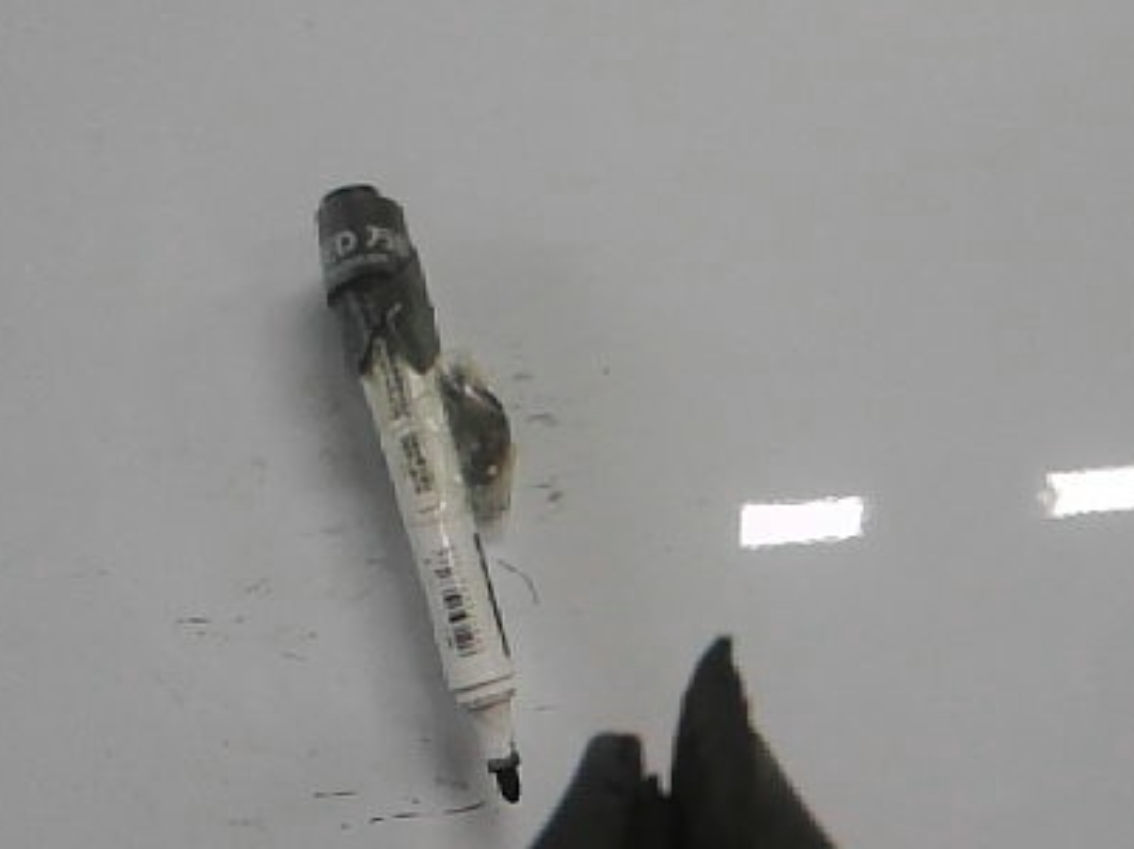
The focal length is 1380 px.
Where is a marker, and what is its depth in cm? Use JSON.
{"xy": [376, 289], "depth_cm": 29.8}
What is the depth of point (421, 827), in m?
0.32
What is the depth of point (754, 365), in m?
0.33
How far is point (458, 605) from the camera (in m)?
0.30
